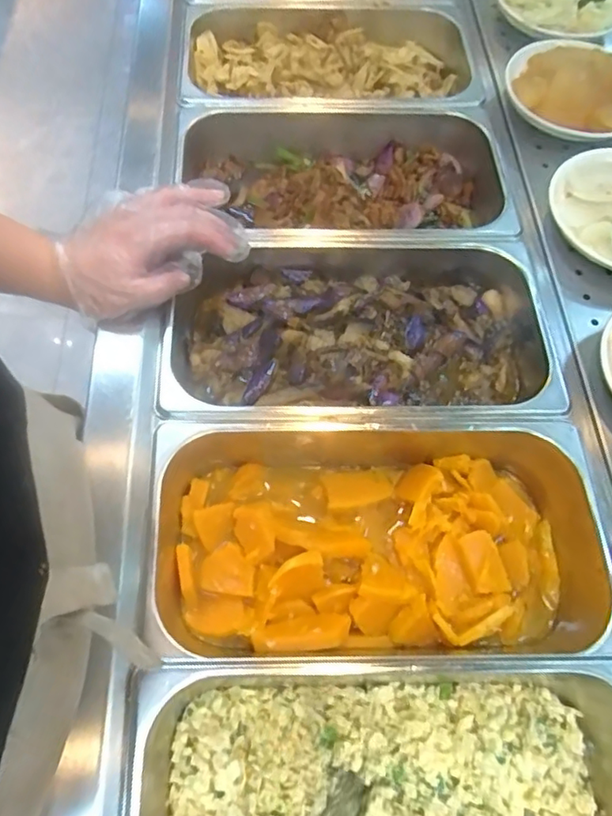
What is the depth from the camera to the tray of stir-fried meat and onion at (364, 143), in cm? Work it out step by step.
Opposite edges: (178, 169), (507, 180)
Actual size parallel to the image plane ≈ 33.0 cm
Size in the image = sqrt((507 - 178)^2 + (180 - 169)^2) = 329 px
Focal length ≈ 570 px
Distance = focal length * actual size / size in the image = 570 * 33.0 / 329 = 57.2 cm
